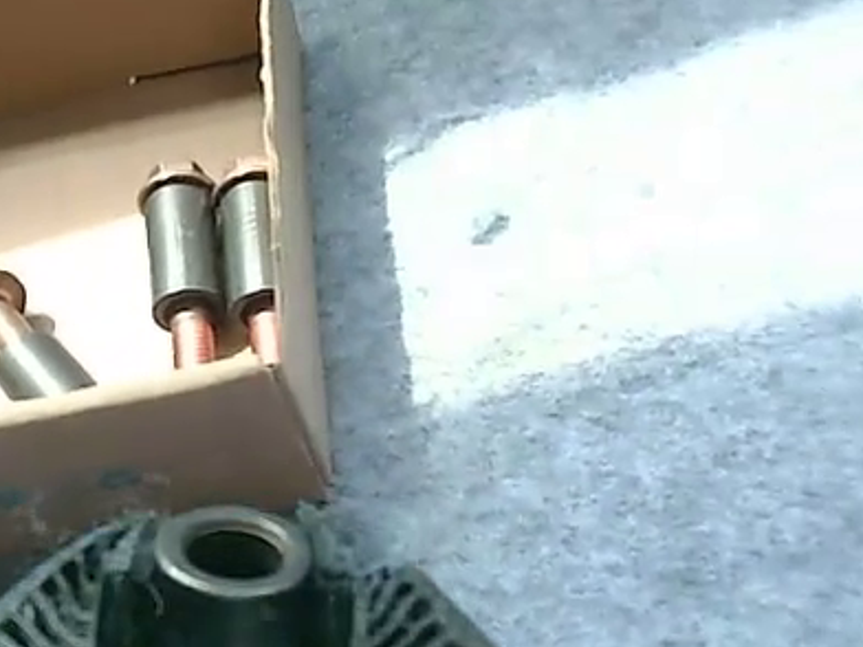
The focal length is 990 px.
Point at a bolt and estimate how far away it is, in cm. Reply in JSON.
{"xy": [175, 201], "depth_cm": 24.4}
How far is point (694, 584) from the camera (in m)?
0.181
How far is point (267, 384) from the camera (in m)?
0.173
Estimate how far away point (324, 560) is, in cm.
11.8
